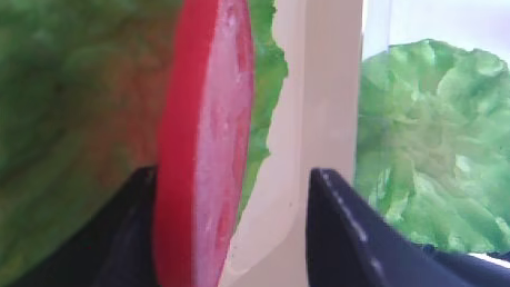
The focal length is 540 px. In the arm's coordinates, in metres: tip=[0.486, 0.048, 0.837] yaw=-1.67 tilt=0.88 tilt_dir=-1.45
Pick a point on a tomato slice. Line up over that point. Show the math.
Tomato slice: pixel (206, 157)
Where the gripper would land: (123, 150)
Error right in the picture: about -0.016 m, ignoring height (the point only appears right of the landing spot because of the viewpoint)
Error up in the picture: about 0.013 m
Picture right, in the arm's axes = (cos(yaw), sin(yaw)) = (cos(-1.67), sin(-1.67)) = (-0.099, -0.995)
Picture up, in the arm's axes = (-sin(yaw), cos(yaw)) = (0.995, -0.099)
Move = error right * picture right + error up * picture up = -0.016 * (-0.099, -0.995) + 0.013 * (0.995, -0.099) = (0.015, 0.015) m
Target = tip + move = (0.486, 0.048) + (0.015, 0.015) = (0.501, 0.063) m
Distance to move = sqrt(0.015^2 + 0.015^2) = 0.021 m
Lined up to begin with (within 0.02 m)? 0.021 >= 0.02, so no
